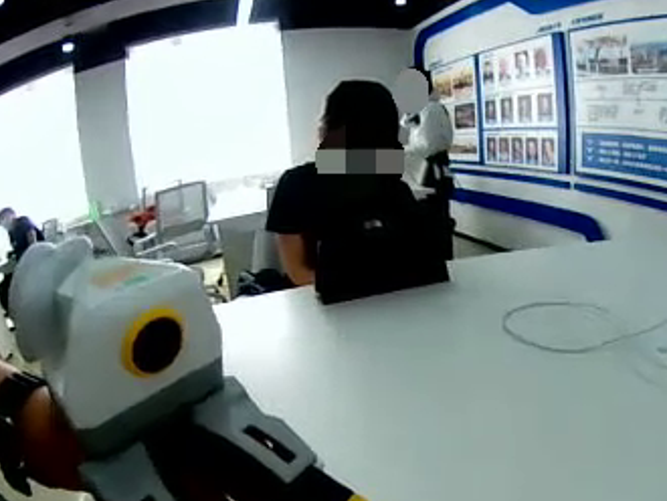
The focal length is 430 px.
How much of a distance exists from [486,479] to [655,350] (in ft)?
1.07

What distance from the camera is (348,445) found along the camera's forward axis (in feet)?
1.09

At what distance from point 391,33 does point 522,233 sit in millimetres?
2936

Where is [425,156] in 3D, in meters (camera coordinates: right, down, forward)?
(0.536, -0.585, 2.502)

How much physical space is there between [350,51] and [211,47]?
153.8 centimetres

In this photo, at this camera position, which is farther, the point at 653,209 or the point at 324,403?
the point at 653,209

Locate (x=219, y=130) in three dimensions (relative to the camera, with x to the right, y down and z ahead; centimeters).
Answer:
(-120.9, -131.2, 429.9)

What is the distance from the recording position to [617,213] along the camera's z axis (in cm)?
229.9

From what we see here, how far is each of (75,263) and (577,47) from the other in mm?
3118

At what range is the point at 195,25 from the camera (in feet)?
13.04

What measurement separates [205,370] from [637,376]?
43.5 cm

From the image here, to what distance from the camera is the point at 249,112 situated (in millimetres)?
4362

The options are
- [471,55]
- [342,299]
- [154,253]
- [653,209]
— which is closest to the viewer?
[342,299]

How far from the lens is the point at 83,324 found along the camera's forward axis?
0.435ft

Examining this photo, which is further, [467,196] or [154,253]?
[467,196]

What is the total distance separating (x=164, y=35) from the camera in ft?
12.82

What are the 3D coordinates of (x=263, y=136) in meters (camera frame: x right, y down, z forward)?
(-0.755, -1.249, 4.445)

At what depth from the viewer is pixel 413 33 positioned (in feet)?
15.23

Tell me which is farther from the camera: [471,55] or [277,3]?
[277,3]

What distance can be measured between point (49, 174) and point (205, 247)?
7.805ft

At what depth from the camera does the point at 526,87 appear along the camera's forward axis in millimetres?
2973

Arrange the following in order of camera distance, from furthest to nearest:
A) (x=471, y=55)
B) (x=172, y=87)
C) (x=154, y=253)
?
1. (x=172, y=87)
2. (x=471, y=55)
3. (x=154, y=253)

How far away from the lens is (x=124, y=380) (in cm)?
14.7
